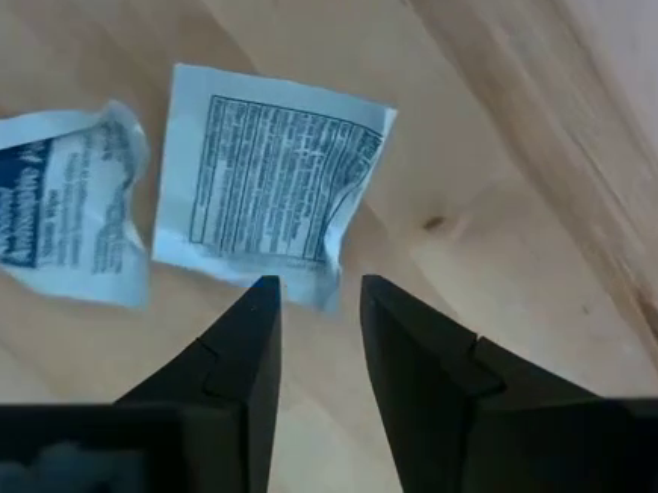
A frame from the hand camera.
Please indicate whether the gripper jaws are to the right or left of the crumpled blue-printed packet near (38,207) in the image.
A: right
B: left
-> A: right
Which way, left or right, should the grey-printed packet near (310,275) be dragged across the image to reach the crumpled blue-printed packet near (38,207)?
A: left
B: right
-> A: left
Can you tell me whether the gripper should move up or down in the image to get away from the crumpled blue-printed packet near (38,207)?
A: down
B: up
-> A: down
